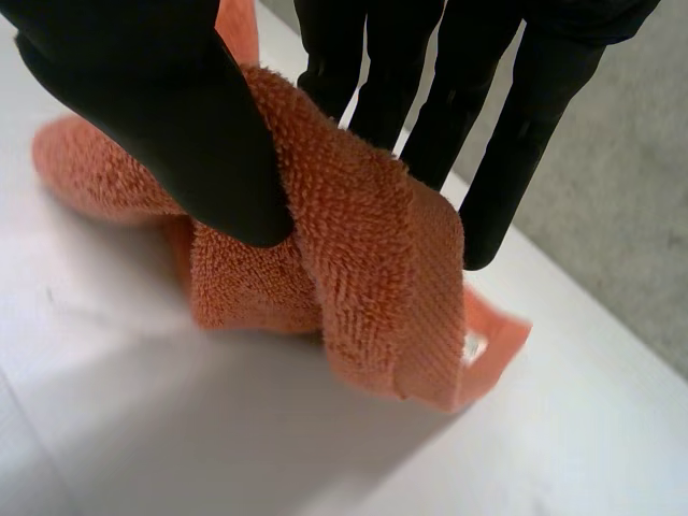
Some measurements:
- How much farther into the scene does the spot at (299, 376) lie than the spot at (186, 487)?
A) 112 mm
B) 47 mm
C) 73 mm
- B) 47 mm
